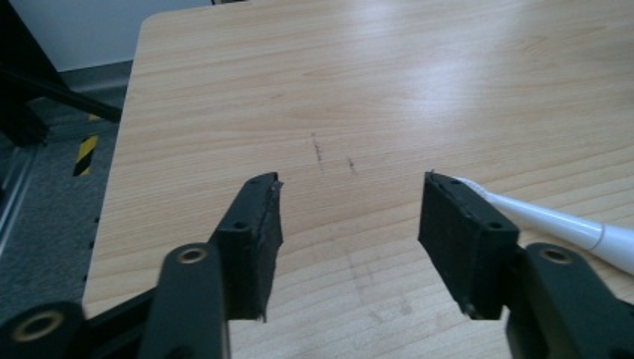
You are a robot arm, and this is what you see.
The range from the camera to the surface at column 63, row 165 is 100 centimeters.
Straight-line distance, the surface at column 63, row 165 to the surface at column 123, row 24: 54 centimeters.
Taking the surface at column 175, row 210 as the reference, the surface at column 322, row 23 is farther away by 15 centimeters.
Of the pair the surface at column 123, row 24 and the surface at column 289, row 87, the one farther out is the surface at column 123, row 24.
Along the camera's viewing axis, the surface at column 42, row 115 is 115 centimeters out.
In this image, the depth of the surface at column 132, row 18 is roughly 115 centimeters.
